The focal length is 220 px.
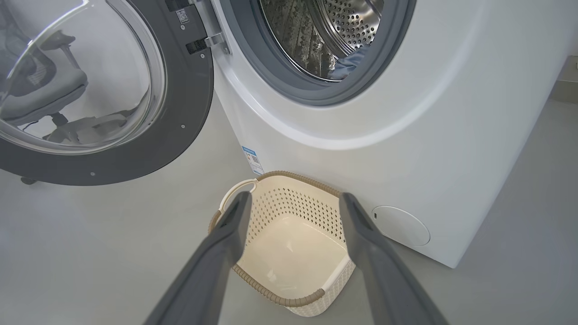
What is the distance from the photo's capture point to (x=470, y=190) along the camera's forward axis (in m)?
0.281

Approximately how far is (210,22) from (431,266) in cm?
63.6

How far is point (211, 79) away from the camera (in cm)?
46.7

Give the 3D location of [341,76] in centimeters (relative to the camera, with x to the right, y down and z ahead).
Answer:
(9.9, -19.4, 41.2)

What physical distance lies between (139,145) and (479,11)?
56.4 centimetres

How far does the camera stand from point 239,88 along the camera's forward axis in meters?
0.496

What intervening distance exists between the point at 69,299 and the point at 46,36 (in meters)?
0.661

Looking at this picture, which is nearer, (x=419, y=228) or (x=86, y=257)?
(x=419, y=228)

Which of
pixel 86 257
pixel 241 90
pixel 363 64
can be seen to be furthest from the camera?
pixel 86 257

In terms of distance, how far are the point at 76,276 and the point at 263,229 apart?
1.952 ft

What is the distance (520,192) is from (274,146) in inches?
23.30

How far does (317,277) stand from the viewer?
47.2 cm

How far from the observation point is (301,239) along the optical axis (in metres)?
0.553

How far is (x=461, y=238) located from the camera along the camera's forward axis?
13.39 inches

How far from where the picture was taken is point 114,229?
30.01 inches

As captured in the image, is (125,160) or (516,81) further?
(125,160)

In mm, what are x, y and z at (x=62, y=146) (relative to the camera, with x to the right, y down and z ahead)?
(-408, -63, 385)

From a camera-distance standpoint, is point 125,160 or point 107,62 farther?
point 125,160

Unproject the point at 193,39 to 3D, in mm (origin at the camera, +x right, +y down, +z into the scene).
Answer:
(-180, -268, 412)

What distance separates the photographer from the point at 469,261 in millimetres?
422

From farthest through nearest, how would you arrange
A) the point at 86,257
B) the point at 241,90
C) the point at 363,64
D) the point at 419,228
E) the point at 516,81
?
the point at 86,257 > the point at 241,90 > the point at 419,228 > the point at 363,64 > the point at 516,81

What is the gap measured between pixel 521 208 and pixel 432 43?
0.485m

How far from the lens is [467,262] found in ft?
1.384
